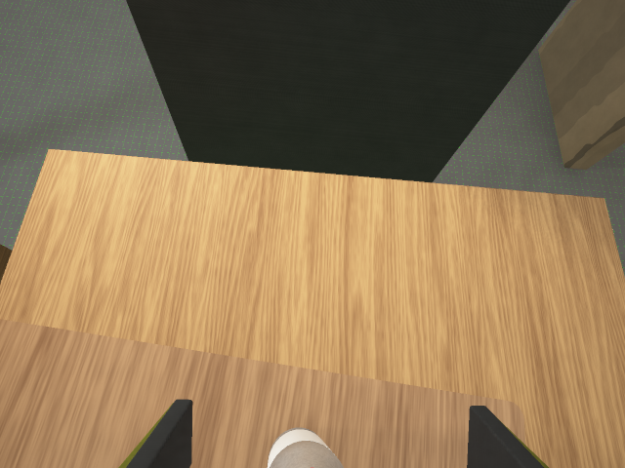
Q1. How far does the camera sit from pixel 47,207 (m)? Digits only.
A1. 0.335

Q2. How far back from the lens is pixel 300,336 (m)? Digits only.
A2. 0.313

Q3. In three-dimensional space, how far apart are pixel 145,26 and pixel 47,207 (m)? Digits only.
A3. 0.341

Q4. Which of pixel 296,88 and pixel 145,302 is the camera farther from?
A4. pixel 296,88

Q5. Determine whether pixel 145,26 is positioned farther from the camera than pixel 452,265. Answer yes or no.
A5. Yes.

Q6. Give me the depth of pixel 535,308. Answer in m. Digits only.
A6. 0.339

